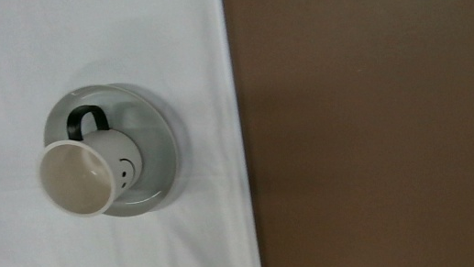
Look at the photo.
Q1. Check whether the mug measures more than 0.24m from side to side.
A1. no

